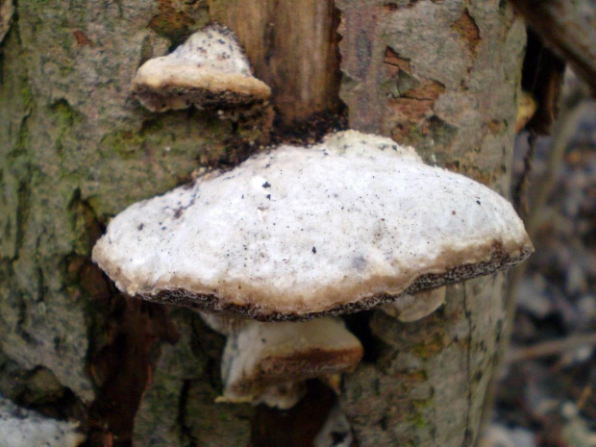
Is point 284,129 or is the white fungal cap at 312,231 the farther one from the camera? point 284,129
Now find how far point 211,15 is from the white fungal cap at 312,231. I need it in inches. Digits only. 2.9
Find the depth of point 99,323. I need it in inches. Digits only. 8.3
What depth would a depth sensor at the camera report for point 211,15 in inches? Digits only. 7.3
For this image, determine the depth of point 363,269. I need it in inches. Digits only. 5.9
